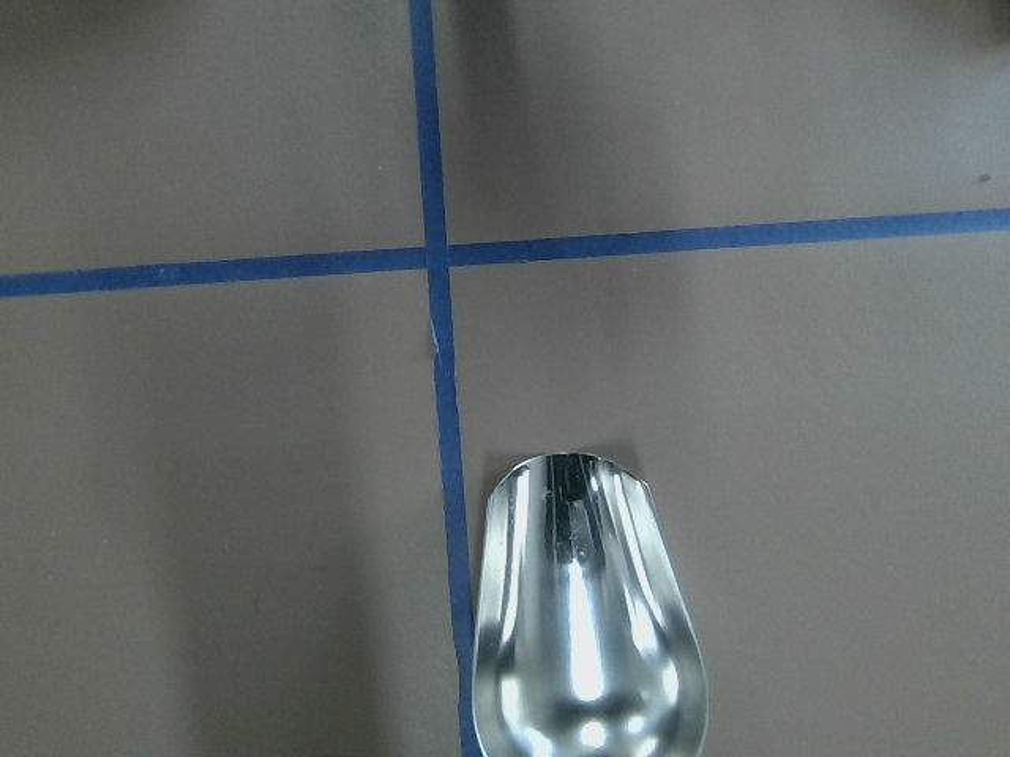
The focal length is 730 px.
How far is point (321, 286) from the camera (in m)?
0.333
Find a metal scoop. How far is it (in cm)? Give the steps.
Pixel: (587, 661)
Endpoints: (478, 604), (684, 604)
Span in pixels = 684 - 478 = 206 px
True span ≈ 9.2 cm
Distance = focal length · true span / span in pixels = 730 · 9.2 / 206 = 32.6 cm
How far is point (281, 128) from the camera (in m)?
0.331
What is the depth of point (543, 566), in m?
0.326
